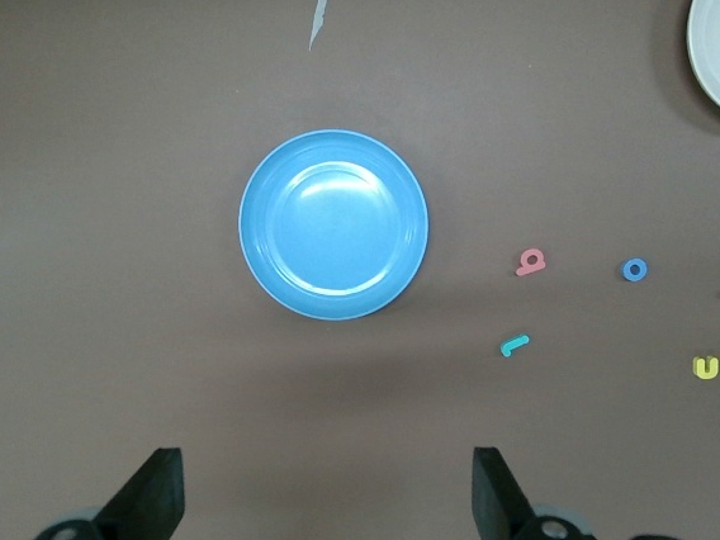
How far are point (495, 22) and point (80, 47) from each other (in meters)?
0.436

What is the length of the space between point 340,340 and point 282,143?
0.736ft

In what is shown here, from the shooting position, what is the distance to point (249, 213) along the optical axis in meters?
0.518

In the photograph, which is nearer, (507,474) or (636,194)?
(507,474)

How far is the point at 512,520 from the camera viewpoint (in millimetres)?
113

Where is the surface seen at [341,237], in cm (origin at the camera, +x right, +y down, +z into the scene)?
(-2.0, -3.5, 53.2)

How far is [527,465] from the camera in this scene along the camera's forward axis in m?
0.567

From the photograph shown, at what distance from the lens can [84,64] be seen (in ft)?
1.710

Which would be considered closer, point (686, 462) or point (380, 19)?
point (380, 19)

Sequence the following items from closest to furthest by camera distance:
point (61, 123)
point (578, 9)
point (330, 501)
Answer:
point (578, 9), point (61, 123), point (330, 501)

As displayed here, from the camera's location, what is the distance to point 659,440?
557 mm

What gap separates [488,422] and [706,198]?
337 mm

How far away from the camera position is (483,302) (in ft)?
1.775

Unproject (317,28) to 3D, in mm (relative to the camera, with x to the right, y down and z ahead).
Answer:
(-44, -250, 508)

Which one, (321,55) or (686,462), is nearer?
(321,55)

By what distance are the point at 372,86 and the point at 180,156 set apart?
0.219 metres

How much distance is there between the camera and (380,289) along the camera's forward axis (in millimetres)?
528

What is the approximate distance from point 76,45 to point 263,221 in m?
0.272

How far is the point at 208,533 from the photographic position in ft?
1.947

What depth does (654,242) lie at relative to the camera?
0.526 m

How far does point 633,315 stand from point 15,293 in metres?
0.697

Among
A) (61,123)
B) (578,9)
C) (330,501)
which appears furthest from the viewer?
(330,501)

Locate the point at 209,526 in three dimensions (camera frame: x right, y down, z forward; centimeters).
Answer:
(-18.3, 31.3, 59.2)
